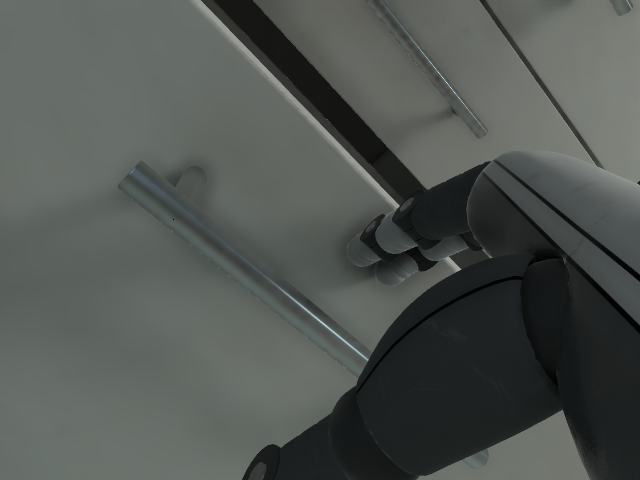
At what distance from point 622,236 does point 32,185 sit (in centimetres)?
20.6

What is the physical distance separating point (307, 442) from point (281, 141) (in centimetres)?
12.2

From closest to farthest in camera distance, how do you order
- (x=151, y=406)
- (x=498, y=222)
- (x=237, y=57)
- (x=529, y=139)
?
(x=498, y=222) → (x=237, y=57) → (x=151, y=406) → (x=529, y=139)

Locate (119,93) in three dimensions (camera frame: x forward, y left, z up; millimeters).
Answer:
(184, 76, 55)

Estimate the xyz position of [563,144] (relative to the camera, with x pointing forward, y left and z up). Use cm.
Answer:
(48.9, -24.5, 9.6)

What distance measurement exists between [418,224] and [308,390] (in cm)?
13.1

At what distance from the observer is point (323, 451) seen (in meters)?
0.105

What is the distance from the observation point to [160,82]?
183 millimetres

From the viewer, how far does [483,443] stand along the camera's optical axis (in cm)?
8.7

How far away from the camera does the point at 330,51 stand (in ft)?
1.428

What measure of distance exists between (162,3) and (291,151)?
7.0cm

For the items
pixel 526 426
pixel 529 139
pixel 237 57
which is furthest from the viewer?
pixel 529 139

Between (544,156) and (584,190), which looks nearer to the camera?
(584,190)

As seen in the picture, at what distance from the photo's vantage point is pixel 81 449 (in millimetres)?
264

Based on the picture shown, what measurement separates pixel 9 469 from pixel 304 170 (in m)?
0.235

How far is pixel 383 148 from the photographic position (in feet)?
3.473

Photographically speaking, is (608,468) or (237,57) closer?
(608,468)

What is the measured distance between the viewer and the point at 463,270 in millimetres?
92

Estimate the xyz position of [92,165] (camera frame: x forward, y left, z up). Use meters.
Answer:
(0.196, 0.091, 0.030)

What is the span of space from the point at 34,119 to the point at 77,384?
13.3 cm

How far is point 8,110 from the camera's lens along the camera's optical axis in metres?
0.184

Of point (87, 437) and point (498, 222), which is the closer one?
point (498, 222)

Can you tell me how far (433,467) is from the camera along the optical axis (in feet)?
0.306
